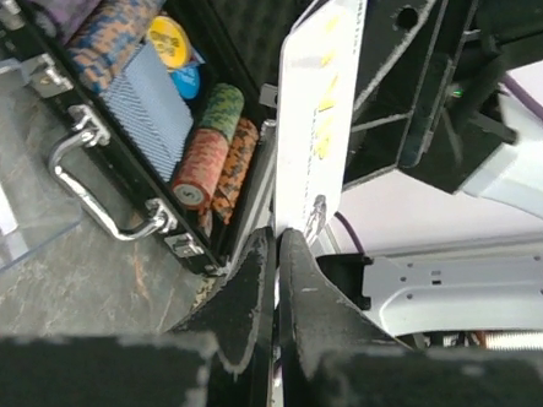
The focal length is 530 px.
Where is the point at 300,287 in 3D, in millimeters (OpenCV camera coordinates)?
(6, 15, 100)

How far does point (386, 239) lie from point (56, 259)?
0.60 m

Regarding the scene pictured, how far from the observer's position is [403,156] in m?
0.23

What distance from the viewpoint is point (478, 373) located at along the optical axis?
32 mm

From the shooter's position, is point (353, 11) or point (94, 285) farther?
point (94, 285)

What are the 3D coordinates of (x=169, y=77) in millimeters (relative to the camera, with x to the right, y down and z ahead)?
(-90, -112, 469)

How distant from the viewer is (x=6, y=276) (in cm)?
32.8

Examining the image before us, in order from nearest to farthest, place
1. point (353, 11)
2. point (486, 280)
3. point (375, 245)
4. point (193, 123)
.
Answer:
point (353, 11) → point (486, 280) → point (193, 123) → point (375, 245)

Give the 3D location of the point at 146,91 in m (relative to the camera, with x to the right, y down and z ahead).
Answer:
(-0.102, -0.092, 0.432)

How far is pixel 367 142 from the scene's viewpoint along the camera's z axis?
0.725ft

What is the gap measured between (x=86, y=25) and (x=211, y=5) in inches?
7.36

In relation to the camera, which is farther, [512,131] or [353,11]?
[512,131]

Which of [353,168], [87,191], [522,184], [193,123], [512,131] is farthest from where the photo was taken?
[193,123]

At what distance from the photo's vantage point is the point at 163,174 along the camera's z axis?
442 mm

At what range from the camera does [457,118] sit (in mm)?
306

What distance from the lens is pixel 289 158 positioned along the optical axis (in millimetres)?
128

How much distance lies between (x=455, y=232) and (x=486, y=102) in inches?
20.71

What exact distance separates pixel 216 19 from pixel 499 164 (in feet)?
1.09

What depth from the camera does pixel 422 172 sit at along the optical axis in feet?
1.06

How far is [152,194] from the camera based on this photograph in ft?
1.36

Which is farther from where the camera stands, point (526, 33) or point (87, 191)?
point (87, 191)

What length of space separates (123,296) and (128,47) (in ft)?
0.62

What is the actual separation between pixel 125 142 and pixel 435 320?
0.30 meters
